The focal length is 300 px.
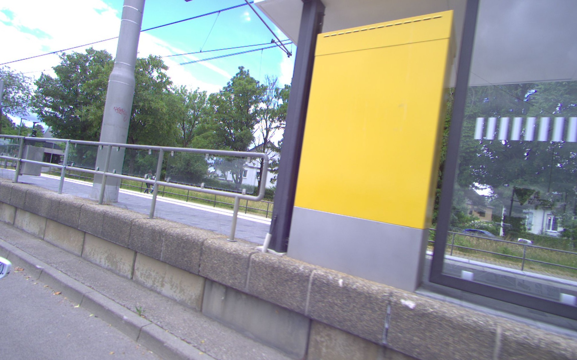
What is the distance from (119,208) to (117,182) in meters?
0.60

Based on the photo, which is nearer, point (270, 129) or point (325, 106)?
point (325, 106)

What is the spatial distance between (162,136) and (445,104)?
31.5 m

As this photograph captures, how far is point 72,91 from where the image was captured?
31.5 metres

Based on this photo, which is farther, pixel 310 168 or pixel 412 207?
pixel 310 168

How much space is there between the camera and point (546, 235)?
1338 inches

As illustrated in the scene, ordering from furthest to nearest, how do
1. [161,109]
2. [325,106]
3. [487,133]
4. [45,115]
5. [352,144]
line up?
[45,115], [161,109], [325,106], [352,144], [487,133]

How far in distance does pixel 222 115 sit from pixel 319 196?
87.5ft

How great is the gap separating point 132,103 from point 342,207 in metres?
4.15

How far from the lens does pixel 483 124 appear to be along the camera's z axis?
2027 millimetres

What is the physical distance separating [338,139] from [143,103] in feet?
96.2

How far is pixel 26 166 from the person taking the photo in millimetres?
5755

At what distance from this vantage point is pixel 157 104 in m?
29.2

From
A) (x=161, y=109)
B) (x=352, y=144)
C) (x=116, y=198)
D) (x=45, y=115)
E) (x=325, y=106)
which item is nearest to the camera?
(x=352, y=144)

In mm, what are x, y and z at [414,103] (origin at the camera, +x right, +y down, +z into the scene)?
(940, -611, 2226)

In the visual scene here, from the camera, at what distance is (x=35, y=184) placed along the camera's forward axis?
21.1 feet

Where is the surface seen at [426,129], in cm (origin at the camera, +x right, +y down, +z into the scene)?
(100, -42, 218)

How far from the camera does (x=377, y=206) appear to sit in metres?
2.31

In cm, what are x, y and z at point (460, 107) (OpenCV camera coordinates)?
(122, -55, 211)

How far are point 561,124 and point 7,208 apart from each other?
7892mm

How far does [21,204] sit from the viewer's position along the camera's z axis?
4993mm

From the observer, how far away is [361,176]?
94.5 inches

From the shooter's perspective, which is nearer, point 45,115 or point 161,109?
point 161,109
